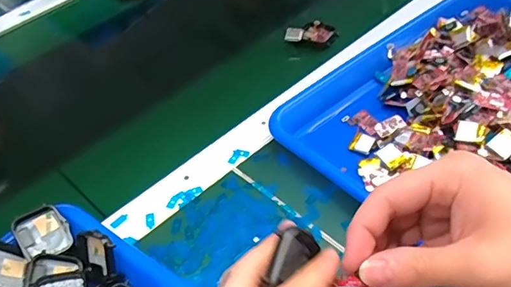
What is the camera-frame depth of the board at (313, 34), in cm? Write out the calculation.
Edge pixels: (286, 29), (337, 35)
Physical size parallel to the image plane ≈ 6.2 cm
Apparent size = sqrt((337 - 286)^2 + (35 - 29)^2) = 51 px
Focal length ≈ 460 px
Depth = focal length * physical size / apparent size = 460 * 6.2 / 51 = 55.9 cm
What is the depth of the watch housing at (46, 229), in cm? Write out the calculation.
Edge pixels: (18, 245), (68, 222)
Physical size parallel to the image plane ≈ 4.5 cm
Apparent size = sqrt((68 - 18)^2 + (245 - 222)^2) = 55 px
Depth = focal length * physical size / apparent size = 460 * 4.5 / 55 = 37.6 cm
